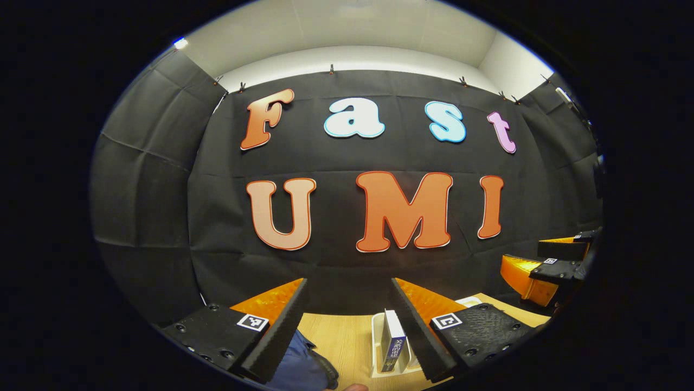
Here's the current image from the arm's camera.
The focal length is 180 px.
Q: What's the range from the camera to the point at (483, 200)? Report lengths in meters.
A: 0.608
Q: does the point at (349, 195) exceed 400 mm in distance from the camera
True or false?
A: True
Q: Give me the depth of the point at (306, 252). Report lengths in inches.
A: 25.6
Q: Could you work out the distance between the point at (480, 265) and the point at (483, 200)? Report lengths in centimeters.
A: 37.5
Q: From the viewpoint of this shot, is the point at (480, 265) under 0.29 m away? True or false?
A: False
